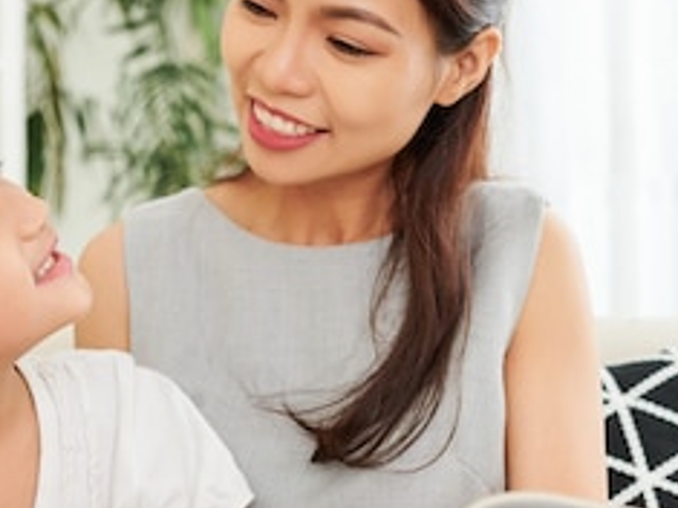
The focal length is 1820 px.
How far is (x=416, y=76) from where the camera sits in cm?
147

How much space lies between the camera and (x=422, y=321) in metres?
1.49

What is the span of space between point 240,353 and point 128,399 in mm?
153

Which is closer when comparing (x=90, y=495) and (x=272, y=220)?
(x=90, y=495)

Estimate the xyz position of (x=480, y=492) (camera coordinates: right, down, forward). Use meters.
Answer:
(0.11, 0.19, 1.46)

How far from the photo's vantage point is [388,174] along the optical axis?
5.26ft

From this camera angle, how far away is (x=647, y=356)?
6.01 ft

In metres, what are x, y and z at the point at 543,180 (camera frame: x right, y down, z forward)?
(0.38, -0.14, 3.47)

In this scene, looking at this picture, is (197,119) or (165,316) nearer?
(165,316)

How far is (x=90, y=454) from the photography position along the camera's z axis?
1.38 metres

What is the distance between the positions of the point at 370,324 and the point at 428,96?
0.19 meters

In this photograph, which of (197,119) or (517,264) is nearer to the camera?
(517,264)

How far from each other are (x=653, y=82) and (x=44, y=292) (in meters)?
2.21

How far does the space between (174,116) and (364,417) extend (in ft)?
7.24

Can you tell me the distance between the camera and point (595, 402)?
4.88 feet

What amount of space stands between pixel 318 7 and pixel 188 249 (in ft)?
0.91

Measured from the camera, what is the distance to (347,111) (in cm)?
145

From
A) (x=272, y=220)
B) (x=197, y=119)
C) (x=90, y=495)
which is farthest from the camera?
(x=197, y=119)

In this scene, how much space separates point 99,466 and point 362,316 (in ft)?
0.93

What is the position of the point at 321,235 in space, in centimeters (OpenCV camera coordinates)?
(-2, -2, 160)

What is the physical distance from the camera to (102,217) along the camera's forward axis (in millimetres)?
3920

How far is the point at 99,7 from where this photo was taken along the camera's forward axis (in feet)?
13.0

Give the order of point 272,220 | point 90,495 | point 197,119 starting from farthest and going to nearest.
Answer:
point 197,119, point 272,220, point 90,495
